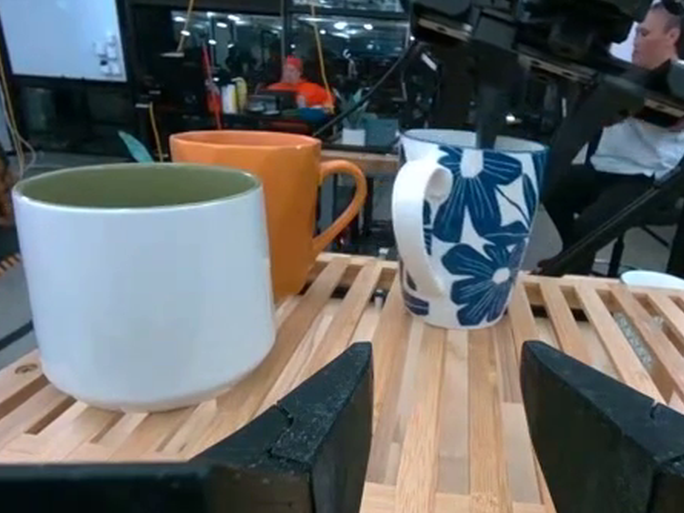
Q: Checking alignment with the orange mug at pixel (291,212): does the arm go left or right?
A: left
